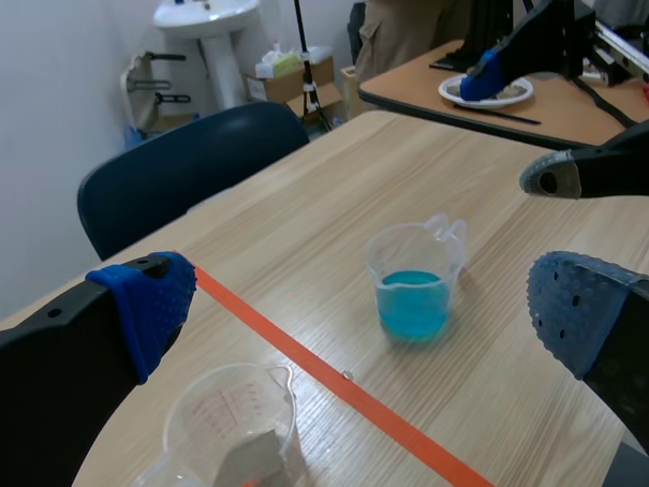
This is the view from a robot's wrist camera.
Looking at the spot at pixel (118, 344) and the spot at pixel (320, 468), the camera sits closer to the spot at pixel (118, 344).
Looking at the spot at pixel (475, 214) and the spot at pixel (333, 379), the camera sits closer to the spot at pixel (333, 379).
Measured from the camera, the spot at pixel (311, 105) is 220.9cm away.
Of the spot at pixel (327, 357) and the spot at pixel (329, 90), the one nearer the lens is the spot at pixel (327, 357).
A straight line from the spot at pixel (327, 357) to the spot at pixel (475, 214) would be 30.0cm long.
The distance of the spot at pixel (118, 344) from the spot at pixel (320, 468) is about 30.9cm.
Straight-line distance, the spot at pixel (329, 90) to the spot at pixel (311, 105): 23.8cm.
